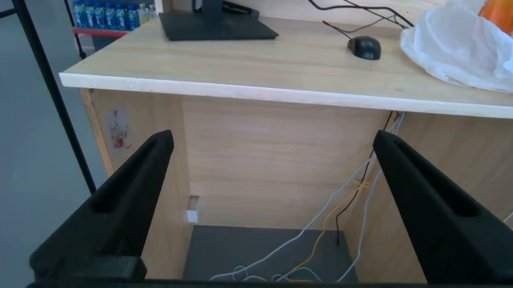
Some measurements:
how far away is the bag near <457, 44> from the mouse near <364, 45>
No need to be exact.
Answer: Estimated: 0.14 m.
hey which is further back, the bag or the bottle near <122, 26>
Answer: The bottle is the farther one.
the depth at the mouse? No need to be exact.
Answer: I'd estimate 0.50 m.
